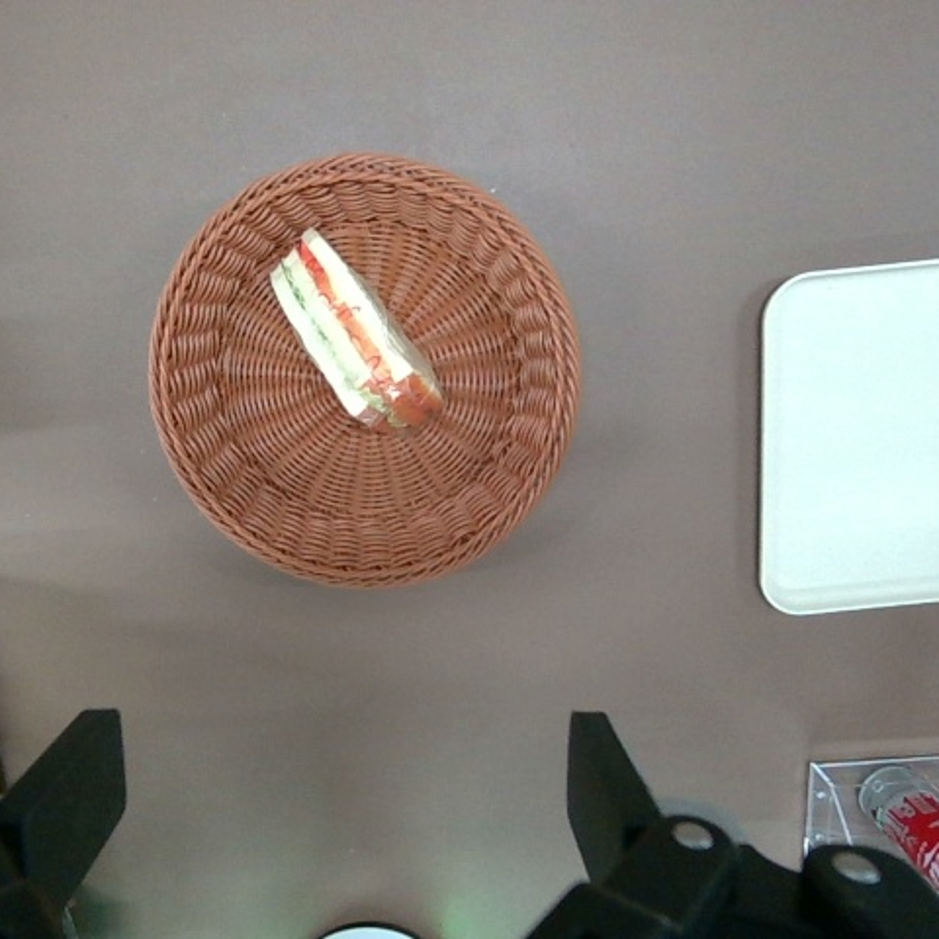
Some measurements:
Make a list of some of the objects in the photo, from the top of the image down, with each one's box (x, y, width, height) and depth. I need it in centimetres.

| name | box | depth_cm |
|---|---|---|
| brown wicker basket | [151, 155, 428, 432] | 56.8 |
| wrapped sandwich | [270, 229, 172, 201] | 44.3 |

